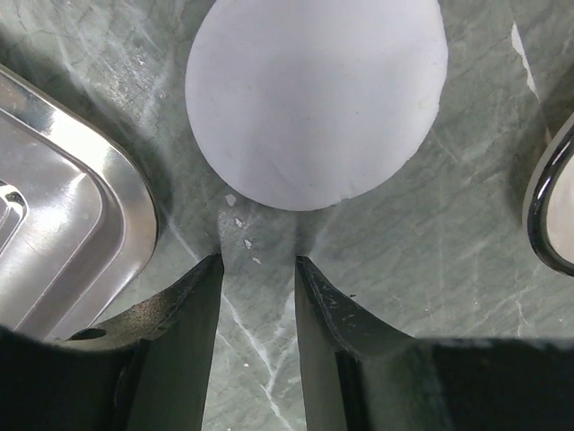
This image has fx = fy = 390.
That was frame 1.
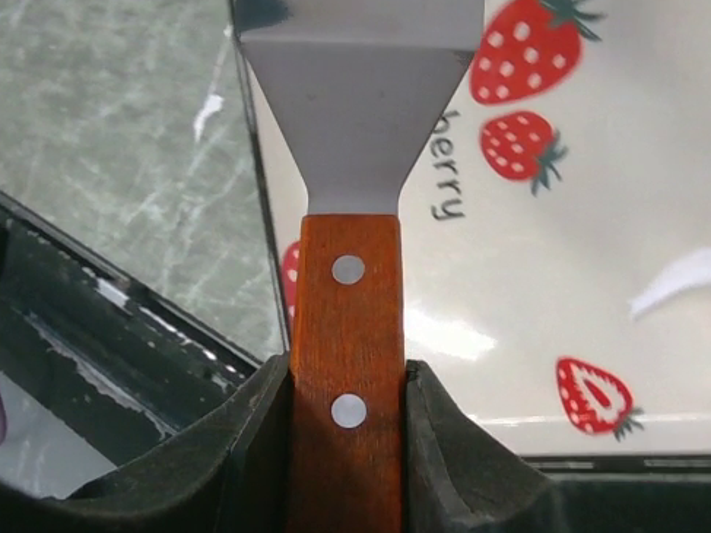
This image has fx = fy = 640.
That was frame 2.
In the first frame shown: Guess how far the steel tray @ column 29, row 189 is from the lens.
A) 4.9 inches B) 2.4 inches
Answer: A
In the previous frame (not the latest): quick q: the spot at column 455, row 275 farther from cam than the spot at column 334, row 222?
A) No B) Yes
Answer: B
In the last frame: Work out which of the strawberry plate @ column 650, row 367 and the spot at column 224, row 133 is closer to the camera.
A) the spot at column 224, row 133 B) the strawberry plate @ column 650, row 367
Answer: B
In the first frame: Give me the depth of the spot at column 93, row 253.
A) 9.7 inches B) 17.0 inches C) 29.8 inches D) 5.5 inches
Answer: D
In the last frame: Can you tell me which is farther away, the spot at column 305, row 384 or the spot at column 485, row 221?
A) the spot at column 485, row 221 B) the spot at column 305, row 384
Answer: A
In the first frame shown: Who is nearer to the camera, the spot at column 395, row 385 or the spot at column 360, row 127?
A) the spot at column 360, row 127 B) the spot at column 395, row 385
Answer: B
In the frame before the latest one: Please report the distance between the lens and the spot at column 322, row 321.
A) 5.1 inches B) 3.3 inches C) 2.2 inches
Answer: B
